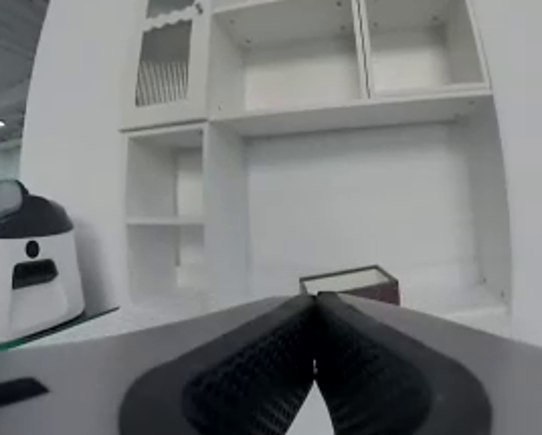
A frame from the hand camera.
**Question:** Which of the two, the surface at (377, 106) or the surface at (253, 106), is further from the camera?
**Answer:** The surface at (253, 106)

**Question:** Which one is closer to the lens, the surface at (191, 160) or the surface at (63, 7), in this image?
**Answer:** The surface at (191, 160)

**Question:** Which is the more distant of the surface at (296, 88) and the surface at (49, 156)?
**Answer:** The surface at (49, 156)

